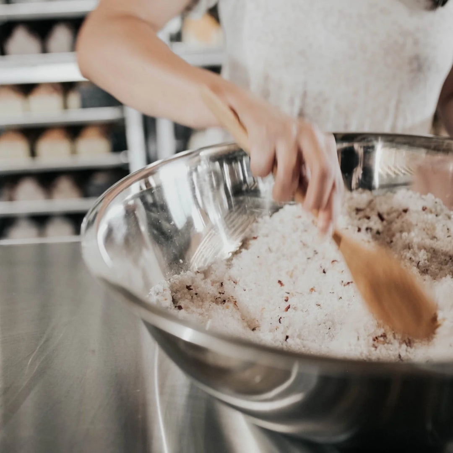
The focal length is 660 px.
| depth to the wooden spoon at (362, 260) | 65.4 centimeters. |
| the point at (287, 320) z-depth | 63.2 centimeters. |
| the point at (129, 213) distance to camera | 62.7 centimeters. |
